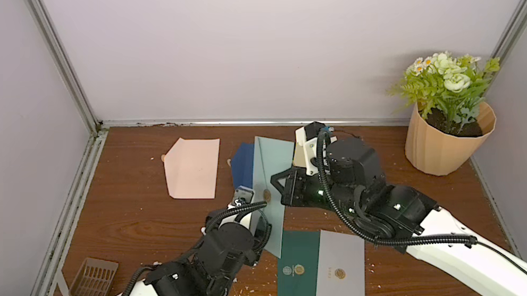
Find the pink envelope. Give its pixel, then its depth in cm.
(191, 165), 112.9 cm
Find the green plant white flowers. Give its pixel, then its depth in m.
(448, 86), 0.897 m
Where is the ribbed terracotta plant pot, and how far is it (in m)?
(433, 151), 1.009 m
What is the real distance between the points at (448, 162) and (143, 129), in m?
0.923
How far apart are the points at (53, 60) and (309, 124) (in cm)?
77.1
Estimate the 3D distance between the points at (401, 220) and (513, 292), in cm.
14.1
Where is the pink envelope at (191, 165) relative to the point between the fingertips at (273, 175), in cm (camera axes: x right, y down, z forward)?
-22.0, -1.0, 40.1
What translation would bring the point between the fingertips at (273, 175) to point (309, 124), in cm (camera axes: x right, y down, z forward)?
5.9, -9.1, -6.4
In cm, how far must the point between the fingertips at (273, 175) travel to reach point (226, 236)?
19.8
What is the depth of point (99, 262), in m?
0.927
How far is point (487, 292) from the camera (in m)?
0.464
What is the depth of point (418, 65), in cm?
89.7
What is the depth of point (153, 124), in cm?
127.8
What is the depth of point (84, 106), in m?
1.182
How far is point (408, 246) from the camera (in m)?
0.510
